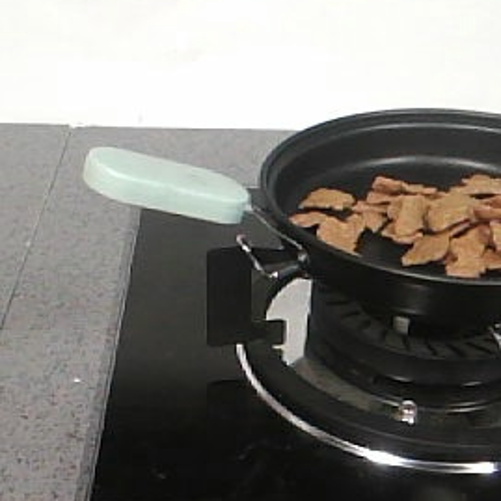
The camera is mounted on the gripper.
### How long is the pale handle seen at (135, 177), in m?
0.062 metres

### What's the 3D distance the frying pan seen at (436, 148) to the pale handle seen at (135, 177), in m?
0.195 metres

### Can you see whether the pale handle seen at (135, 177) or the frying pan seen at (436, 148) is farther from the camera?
the frying pan

